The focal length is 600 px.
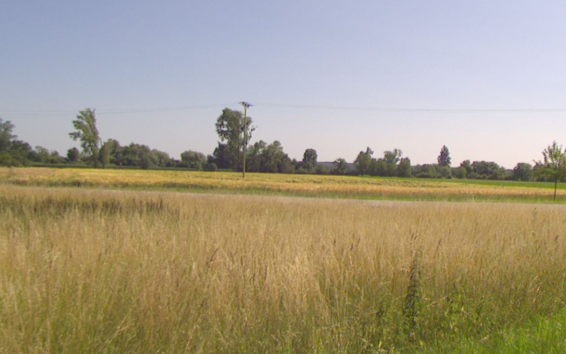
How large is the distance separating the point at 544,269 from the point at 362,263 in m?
2.59

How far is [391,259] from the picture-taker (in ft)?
24.0

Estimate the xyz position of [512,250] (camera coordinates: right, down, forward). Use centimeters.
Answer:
(277, 84, 707)

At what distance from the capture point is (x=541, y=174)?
146 feet

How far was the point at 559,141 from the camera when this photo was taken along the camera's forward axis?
140 ft

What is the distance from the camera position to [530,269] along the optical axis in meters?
6.73

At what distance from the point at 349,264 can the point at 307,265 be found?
1.69ft

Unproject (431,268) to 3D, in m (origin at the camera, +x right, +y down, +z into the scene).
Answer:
(1.85, 1.09, 7.33)

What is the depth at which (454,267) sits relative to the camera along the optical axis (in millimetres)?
7007

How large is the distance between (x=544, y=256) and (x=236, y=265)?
3983 millimetres

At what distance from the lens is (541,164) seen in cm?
4380

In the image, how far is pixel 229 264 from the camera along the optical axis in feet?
21.3

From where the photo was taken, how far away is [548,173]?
43.9 meters

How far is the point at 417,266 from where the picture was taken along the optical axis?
700 centimetres

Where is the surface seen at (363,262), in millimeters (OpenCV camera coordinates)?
(933, 924, 6734)

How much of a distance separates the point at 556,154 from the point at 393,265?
4028cm

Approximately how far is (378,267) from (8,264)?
4.75 metres
